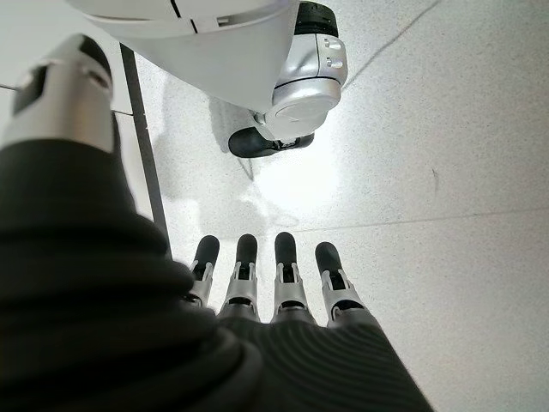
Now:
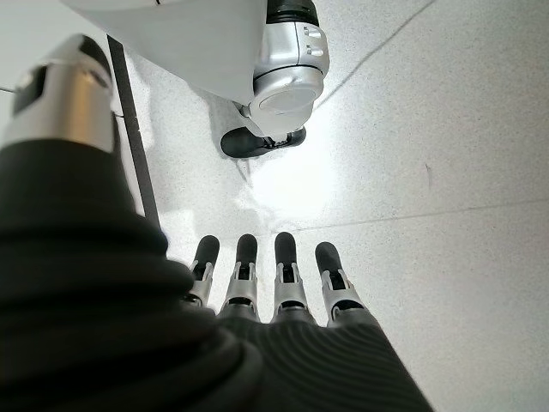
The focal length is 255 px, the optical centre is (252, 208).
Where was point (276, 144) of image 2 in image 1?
[284, 146]
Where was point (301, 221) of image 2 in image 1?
[306, 222]
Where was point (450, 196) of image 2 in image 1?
[456, 202]
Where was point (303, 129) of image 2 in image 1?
[313, 133]
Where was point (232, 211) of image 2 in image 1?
[238, 211]
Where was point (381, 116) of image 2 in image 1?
[390, 119]
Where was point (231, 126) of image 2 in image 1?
[239, 126]
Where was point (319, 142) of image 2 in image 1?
[326, 144]
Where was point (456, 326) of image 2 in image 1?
[456, 330]
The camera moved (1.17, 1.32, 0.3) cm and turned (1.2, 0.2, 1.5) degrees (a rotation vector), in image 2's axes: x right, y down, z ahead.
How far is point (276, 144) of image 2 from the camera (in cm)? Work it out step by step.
Match in image 1: (284, 146)
Lens distortion: small
Corrected for the turn = (284, 146) rotated by (-1.2, -0.2, -1.5) degrees = (281, 151)
Disparity in y = 151 - 144 = 7 px, too small to triangulate
Depth by eye ~ 55.8 cm
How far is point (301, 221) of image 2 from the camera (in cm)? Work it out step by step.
Match in image 1: (306, 222)
Lens distortion: small
Corrected for the turn = (306, 222) rotated by (-1.2, -0.2, -1.5) degrees = (306, 226)
Disparity in x = 306 - 301 = 5 px, too small to triangulate
Depth by eye ~ 61.4 cm
